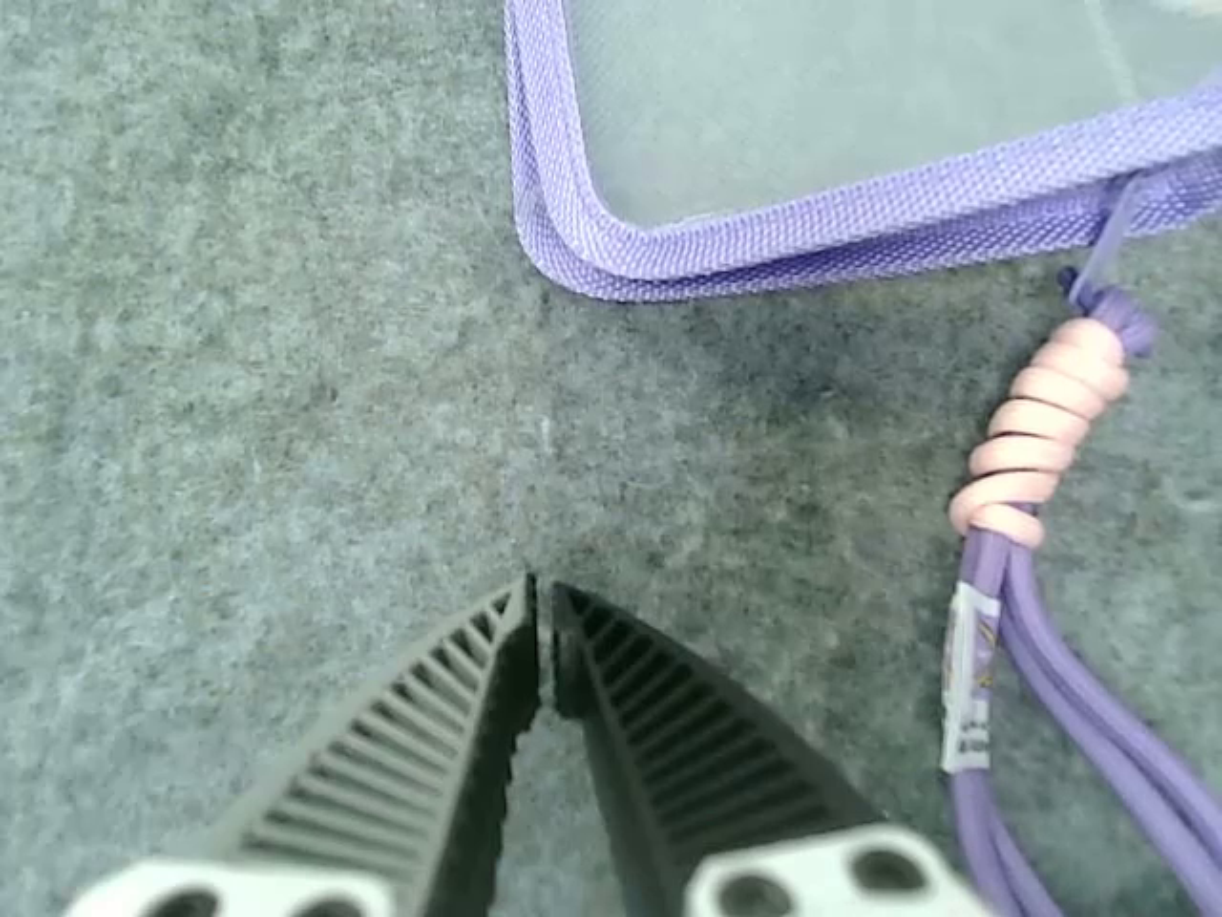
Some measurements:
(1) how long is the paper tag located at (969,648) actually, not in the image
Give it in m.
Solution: roughly 0.031 metres
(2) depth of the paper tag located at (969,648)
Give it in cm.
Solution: roughly 15.0 centimetres
